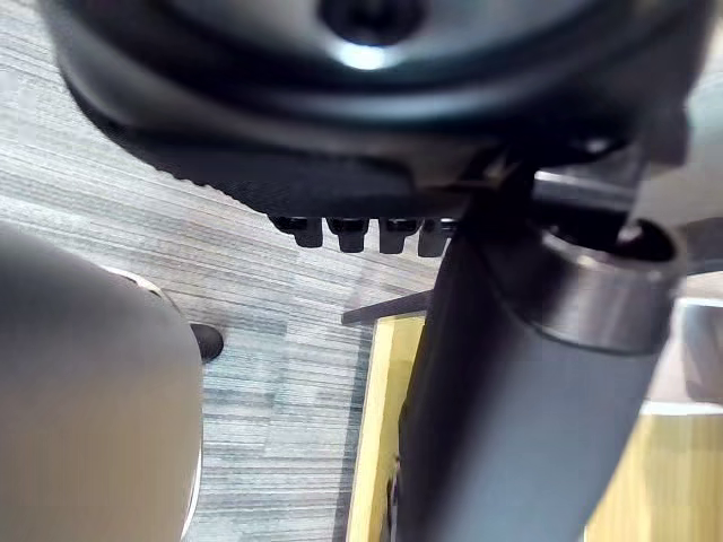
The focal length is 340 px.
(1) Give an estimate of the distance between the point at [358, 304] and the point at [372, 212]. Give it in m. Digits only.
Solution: 0.554
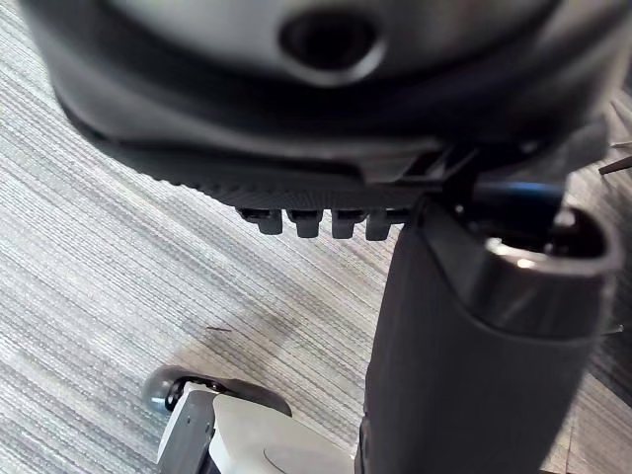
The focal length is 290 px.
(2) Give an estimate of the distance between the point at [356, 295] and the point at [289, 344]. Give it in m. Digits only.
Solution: 0.132
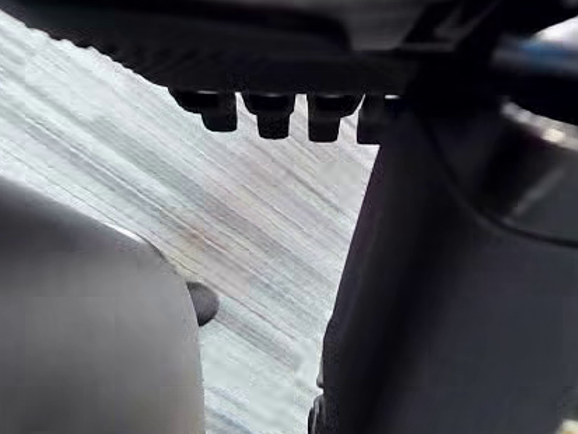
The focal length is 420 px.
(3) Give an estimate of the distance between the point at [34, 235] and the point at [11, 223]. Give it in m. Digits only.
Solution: 0.006
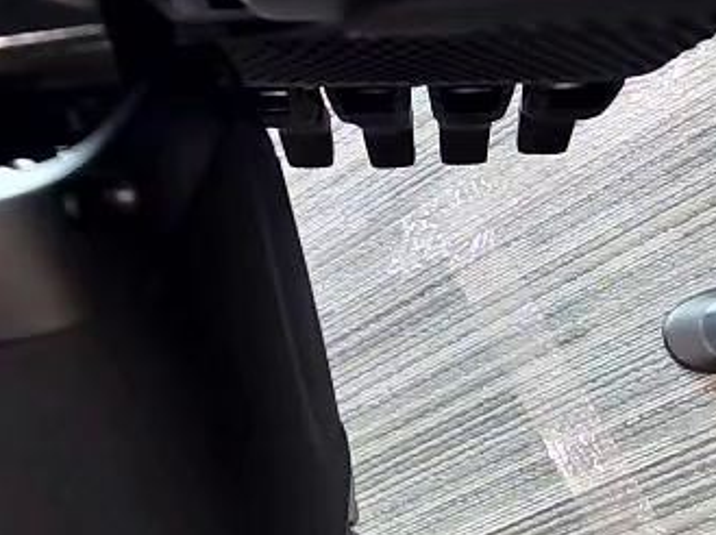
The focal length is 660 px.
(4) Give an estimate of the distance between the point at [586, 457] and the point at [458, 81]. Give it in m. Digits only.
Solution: 0.524
